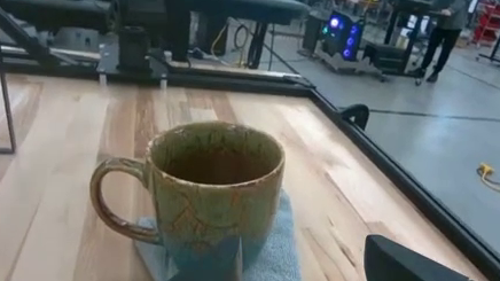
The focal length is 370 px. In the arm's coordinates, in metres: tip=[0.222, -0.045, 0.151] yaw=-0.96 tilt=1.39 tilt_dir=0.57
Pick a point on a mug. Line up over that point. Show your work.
Mug: at (210, 169)
Going straight down, the gripper lands: below the image
Error right in the image ≈ -0.041 m
Error up in the image ≈ 0.205 m
Image right, in the arm's axes = (cos(yaw), sin(yaw)) = (cos(-0.96), sin(-0.96)) = (0.574, -0.819)
Image up, in the arm's axes = (-sin(yaw), cos(yaw)) = (0.819, 0.574)
Move = error right * image right + error up * image up = -0.041 * (0.574, -0.819) + 0.205 * (0.819, 0.574) = (0.144, 0.151) m
New position = tip + move = (0.222, -0.045) + (0.144, 0.151) = (0.366, 0.106) m
Length of the move = sqrt(0.144^2 + 0.151^2) = 0.209 m
Already lined up (within 0.02 m)? 0.209 >= 0.02, so no
